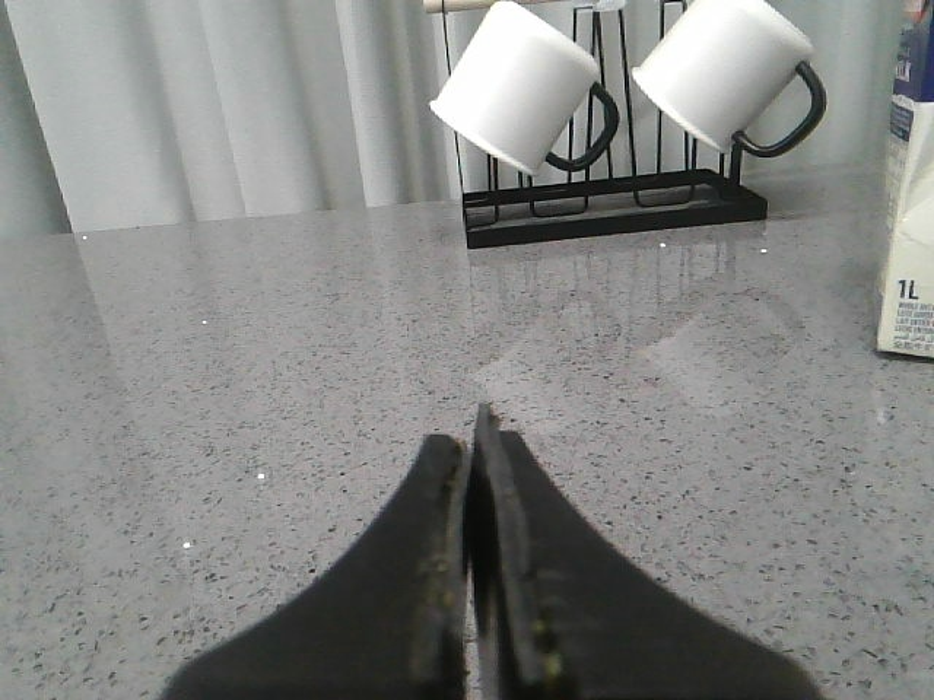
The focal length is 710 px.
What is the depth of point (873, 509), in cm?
23.7
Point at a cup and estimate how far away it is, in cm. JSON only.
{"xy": [520, 79], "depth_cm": 46.9}
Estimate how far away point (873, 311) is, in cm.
37.9
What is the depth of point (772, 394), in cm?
31.0
